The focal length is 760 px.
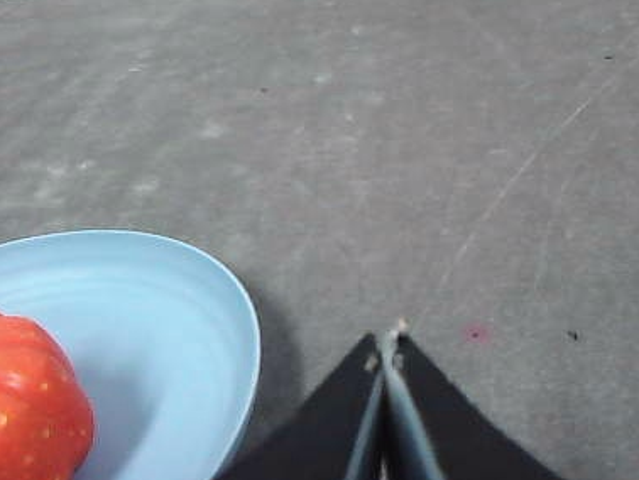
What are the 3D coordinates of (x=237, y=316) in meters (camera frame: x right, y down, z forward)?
(-0.032, 0.030, 0.301)

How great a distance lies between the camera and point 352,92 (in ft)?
1.575

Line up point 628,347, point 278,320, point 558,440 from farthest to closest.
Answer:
point 278,320
point 628,347
point 558,440

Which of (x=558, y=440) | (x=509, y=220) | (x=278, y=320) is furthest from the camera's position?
(x=509, y=220)

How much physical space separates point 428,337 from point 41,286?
0.176m

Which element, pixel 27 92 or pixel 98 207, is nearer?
pixel 98 207

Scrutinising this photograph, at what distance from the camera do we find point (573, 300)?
0.297m

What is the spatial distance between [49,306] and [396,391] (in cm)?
27.3

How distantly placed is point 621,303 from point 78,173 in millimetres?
310

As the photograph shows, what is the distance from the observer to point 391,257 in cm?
34.0

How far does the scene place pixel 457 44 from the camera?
0.513m

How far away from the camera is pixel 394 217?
36.4 cm

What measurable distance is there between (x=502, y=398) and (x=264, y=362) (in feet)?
0.308

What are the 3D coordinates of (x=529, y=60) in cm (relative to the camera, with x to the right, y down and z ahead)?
(13.5, -11.6, 47.7)

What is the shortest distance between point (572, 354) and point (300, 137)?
0.222 m

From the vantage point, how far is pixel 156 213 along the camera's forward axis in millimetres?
404

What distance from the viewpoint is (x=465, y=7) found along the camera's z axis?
0.567 m

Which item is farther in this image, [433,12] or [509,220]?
[433,12]

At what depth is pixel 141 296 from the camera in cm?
33.9

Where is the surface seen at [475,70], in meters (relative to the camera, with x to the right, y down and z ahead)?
(0.100, -0.109, 0.476)

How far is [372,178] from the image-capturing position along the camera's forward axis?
1.293 ft

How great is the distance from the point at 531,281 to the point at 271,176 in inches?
6.37
